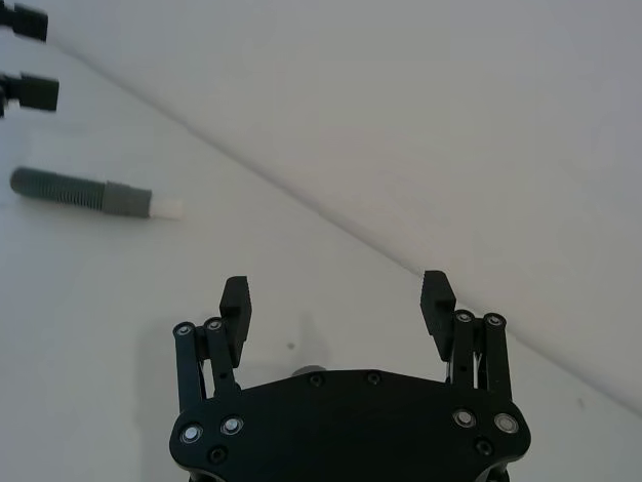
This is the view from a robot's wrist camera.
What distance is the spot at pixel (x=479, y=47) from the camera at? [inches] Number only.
12.5
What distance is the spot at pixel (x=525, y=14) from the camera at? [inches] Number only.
11.5
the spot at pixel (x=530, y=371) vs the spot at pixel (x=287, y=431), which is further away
spot at pixel (x=530, y=371)
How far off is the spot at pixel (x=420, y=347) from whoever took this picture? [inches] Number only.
13.9
